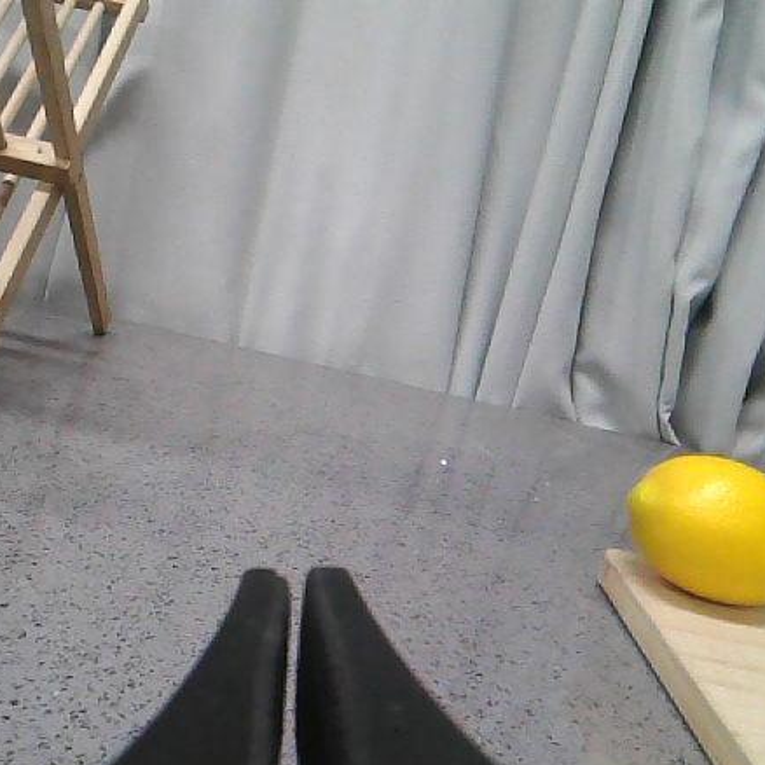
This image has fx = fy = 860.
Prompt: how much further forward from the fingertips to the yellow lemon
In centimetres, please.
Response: 22.8

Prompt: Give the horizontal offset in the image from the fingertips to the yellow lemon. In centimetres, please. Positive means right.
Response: +18.6

